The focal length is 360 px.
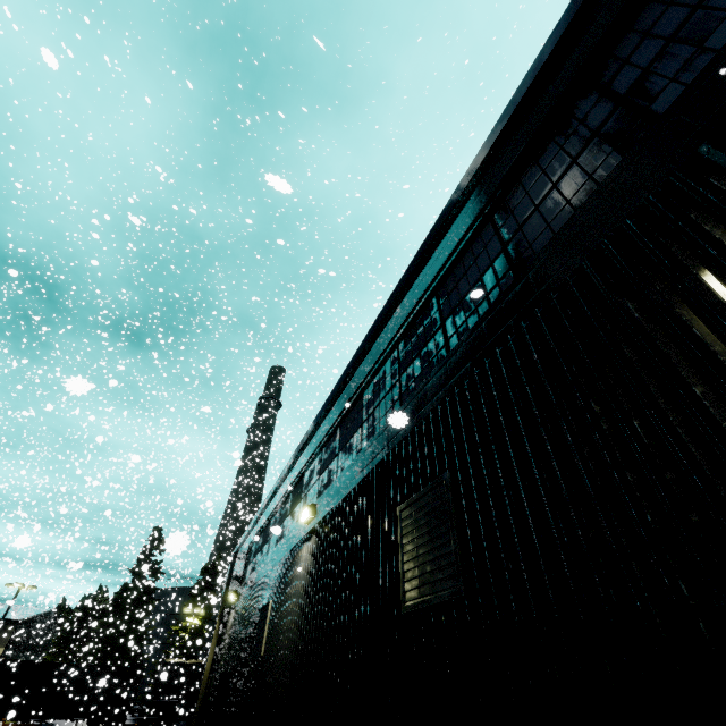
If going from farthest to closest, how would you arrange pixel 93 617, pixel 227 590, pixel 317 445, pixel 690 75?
1. pixel 93 617
2. pixel 227 590
3. pixel 317 445
4. pixel 690 75

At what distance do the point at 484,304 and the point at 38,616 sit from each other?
6076 centimetres

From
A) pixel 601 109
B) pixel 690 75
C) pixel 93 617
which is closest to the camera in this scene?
pixel 690 75

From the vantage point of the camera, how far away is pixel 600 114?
3180mm

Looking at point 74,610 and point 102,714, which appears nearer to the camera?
point 102,714

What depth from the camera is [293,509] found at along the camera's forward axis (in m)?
9.78

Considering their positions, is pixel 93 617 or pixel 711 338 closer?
pixel 711 338

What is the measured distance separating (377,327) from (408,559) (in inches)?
156

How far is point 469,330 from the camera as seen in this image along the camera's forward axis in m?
3.87

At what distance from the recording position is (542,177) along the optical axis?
3.70 metres

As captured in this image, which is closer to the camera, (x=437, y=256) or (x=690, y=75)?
(x=690, y=75)

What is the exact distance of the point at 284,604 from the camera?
7402 mm

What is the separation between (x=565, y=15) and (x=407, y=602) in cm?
595

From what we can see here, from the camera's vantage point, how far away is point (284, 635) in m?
6.78

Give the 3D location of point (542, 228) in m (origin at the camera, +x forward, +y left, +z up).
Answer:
(3.46, -1.71, 1.28)

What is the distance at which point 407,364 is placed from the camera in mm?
5488

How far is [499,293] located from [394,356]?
256 cm

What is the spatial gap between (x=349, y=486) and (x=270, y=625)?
4.62 m

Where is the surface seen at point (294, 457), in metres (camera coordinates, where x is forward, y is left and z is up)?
(10.34, 1.96, -2.70)

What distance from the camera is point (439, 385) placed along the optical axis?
4.12 metres

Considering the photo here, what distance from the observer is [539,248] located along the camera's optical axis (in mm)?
3418

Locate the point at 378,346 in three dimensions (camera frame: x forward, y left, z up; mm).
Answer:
(6594, -278, 299)

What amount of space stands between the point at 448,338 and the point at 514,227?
1.43m
